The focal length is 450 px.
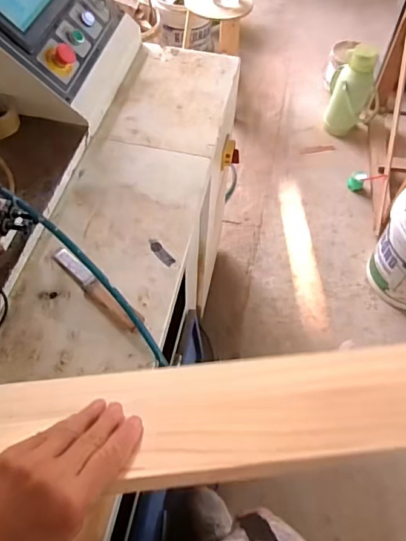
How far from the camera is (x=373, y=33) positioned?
2.250 m

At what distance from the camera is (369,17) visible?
2305 mm

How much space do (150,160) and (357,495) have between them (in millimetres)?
1065

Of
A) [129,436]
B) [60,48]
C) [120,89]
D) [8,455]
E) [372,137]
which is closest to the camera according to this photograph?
[8,455]

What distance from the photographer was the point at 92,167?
2.658ft

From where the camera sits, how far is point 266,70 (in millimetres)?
2069

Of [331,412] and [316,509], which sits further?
[316,509]

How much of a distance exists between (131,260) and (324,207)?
1.207m

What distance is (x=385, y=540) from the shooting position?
1.273m

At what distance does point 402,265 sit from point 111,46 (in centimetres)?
105.3

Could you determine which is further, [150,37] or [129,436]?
[150,37]

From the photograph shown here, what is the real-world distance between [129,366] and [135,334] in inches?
1.72

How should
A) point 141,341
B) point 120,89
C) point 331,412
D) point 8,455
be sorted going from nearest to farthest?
point 8,455, point 331,412, point 141,341, point 120,89

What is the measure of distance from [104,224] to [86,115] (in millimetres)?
234

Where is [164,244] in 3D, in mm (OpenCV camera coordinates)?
(-64, -49, 733)

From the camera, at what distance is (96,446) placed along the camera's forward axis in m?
0.356

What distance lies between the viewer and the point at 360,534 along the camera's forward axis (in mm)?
1252

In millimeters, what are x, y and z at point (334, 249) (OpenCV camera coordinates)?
(486, -90, 1654)

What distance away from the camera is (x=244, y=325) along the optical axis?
149.9 cm

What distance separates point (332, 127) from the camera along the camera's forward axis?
6.267ft

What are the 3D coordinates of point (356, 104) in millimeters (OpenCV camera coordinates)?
(640, -703, 1791)

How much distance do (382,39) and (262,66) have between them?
68.9 centimetres
